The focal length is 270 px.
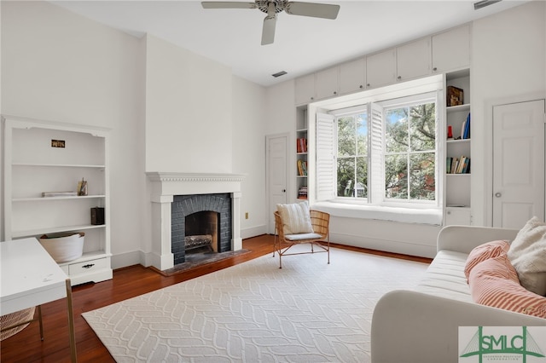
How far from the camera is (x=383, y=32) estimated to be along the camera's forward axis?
3.44 metres

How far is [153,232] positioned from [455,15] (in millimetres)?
4450

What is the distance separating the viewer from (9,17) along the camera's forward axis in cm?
264

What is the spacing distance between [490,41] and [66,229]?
5068 millimetres

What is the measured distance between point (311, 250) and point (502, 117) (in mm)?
2823

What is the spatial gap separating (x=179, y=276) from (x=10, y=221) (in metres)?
1.63

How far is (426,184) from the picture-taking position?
13.5 ft

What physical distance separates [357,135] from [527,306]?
406 cm

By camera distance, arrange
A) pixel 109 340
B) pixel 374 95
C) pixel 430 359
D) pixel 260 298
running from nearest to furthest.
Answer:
1. pixel 430 359
2. pixel 109 340
3. pixel 260 298
4. pixel 374 95

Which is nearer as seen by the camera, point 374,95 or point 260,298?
point 260,298

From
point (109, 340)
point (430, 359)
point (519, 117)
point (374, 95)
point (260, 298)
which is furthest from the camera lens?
point (374, 95)

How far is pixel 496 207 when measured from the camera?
3.13 meters

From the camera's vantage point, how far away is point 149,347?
1.81 m

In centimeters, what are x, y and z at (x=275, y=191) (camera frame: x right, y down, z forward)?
(6, 19, 528)

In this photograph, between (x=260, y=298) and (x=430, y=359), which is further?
(x=260, y=298)

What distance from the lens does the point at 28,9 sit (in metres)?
2.73

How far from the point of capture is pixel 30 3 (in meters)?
2.74

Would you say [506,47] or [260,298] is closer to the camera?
[260,298]

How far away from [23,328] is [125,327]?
76cm

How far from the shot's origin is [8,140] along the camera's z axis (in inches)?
96.0

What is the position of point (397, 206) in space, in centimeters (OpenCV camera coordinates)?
(198, 40, 434)

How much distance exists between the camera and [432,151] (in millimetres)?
4027

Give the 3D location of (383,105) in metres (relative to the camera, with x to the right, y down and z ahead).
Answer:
(1.83, -1.27, 4.52)
